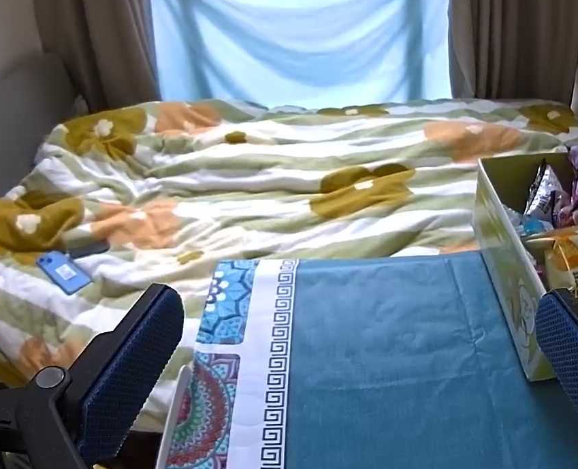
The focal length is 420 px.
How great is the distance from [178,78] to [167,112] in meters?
0.367

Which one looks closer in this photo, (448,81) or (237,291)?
(237,291)

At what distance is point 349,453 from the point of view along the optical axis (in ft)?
1.243

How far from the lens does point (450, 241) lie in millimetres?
820

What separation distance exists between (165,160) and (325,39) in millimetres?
783

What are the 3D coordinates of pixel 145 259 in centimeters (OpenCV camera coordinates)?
(-33.1, 6.5, 92.7)

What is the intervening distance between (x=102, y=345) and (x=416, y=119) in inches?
49.14

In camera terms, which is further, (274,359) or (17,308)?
(17,308)

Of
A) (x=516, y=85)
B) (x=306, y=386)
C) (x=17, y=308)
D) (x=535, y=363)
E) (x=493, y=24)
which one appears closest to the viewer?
(x=535, y=363)

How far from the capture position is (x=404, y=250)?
813 mm

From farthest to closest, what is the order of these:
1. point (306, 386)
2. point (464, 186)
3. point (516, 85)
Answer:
point (516, 85) > point (464, 186) > point (306, 386)

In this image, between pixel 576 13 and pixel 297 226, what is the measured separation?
127.3cm

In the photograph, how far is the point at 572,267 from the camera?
1.123ft

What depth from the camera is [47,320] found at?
79.1 cm

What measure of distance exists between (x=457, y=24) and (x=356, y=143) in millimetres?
621

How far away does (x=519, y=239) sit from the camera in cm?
39.6

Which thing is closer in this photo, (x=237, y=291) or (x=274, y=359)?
(x=274, y=359)

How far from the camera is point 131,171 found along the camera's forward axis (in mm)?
1201

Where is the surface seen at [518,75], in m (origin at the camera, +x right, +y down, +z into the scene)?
(0.889, -0.611, 1.375)

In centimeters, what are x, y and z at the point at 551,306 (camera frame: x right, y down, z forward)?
(7.0, 2.2, 9.7)

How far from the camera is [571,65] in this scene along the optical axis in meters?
1.227

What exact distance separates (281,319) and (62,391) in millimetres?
464

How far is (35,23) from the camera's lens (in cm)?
128.5
